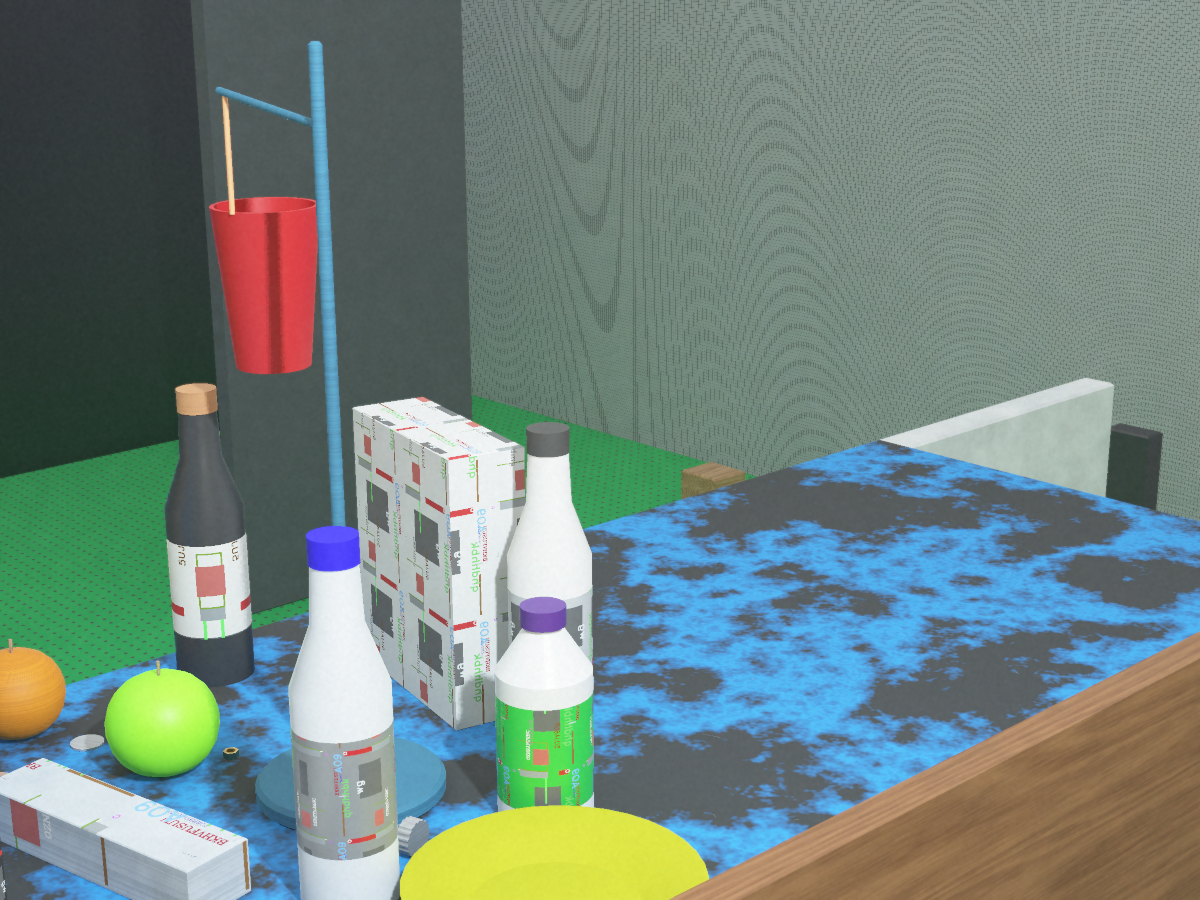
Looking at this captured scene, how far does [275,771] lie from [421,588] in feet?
0.59

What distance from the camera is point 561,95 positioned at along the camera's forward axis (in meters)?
4.95

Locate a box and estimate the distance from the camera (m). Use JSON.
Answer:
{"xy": [437, 550], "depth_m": 1.275}

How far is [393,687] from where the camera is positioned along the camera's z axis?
1370 mm

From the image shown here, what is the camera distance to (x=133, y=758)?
1198 mm

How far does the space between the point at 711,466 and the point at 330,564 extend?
311.8 cm

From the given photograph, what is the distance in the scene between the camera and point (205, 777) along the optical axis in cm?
122.6

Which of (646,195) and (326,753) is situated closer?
(326,753)

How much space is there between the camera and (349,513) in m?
3.88

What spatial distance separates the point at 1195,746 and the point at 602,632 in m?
0.59

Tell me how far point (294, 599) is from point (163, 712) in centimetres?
266.1

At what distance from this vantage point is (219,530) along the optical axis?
134.1cm

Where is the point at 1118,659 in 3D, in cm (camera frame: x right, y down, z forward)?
(41.4, 16.7, 141.5)

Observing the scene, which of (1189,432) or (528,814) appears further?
(1189,432)

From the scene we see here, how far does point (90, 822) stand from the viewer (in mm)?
1090

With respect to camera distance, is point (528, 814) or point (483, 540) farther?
point (483, 540)

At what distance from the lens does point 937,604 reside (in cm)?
153.1

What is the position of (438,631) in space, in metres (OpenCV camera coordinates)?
(-0.118, 0.133, 1.295)
